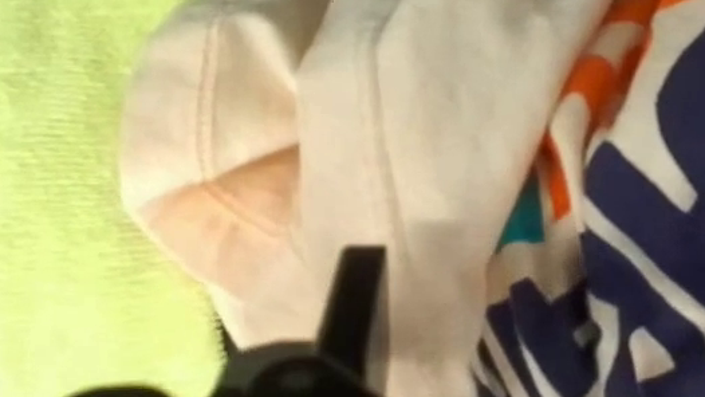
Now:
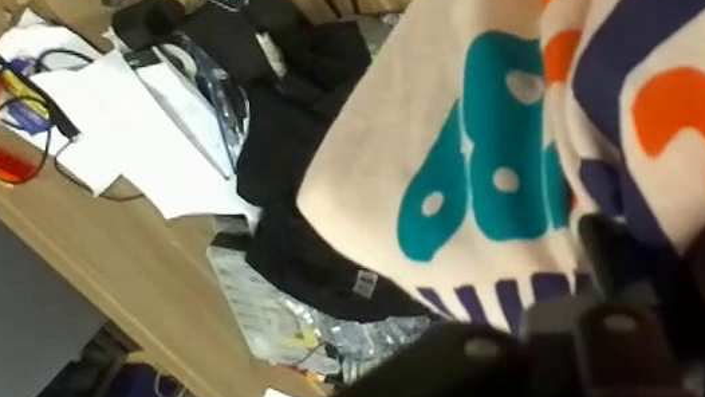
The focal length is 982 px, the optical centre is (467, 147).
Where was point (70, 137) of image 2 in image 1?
out of view
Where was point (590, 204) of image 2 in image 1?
moved
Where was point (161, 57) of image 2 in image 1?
out of view
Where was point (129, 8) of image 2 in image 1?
out of view
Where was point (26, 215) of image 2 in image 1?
out of view
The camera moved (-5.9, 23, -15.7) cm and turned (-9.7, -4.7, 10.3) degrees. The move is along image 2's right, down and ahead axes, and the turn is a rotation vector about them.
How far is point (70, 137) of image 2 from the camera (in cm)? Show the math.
Match in image 1: out of view, so can't triangulate
Depth by eye ≈ 139.5 cm
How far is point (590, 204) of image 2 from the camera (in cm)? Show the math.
Match in image 1: it moved, so can't triangulate
Depth by eye ≈ 16.5 cm
